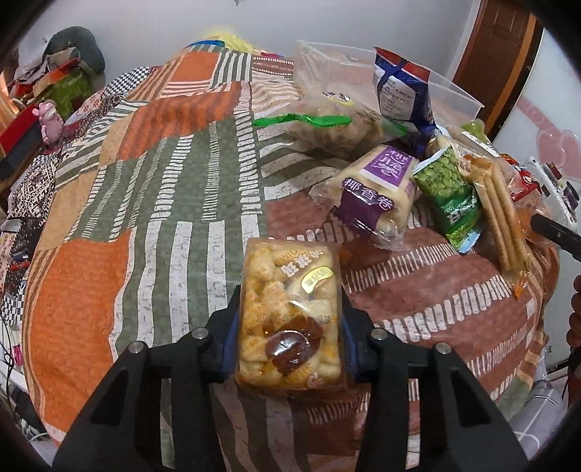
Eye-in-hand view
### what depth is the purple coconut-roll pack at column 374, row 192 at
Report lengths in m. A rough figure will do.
The depth is 0.10 metres.

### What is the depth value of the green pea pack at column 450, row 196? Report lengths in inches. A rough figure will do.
Approximately 4 inches.

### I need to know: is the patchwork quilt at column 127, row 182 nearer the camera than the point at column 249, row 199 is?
No

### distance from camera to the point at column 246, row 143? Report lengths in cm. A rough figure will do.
I'd say 19 centimetres.

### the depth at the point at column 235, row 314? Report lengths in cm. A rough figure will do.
9 centimetres from the camera.

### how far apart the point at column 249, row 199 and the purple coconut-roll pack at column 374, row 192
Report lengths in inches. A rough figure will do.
Around 4 inches, point to point.

